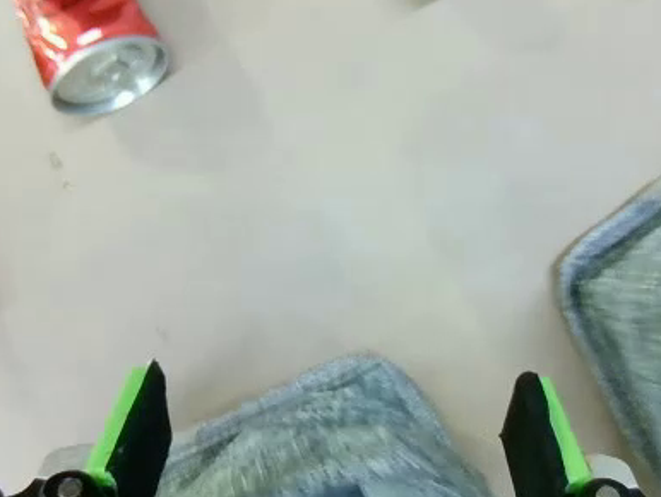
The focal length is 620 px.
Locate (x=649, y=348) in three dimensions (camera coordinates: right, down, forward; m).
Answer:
(0.093, 0.029, 0.164)

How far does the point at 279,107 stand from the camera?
0.254 metres

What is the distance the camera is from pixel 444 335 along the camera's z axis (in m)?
0.244

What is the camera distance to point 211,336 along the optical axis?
253 mm

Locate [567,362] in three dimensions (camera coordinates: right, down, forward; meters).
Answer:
(0.097, 0.047, 0.239)

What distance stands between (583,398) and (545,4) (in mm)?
167

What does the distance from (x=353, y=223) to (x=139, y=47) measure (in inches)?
4.42

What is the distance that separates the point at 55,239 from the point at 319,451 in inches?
6.70

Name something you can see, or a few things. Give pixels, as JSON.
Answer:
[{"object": "BOTTLE basket", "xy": [314, 419]}]

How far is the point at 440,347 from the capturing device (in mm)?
244

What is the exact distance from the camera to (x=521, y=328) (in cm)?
24.1

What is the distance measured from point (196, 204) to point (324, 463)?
14.1 cm

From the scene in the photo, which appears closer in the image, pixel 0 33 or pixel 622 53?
pixel 622 53

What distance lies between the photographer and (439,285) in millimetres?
245

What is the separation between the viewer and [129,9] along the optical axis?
22.5cm

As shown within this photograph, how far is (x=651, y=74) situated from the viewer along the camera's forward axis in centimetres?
23.9

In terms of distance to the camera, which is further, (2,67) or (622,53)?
(2,67)
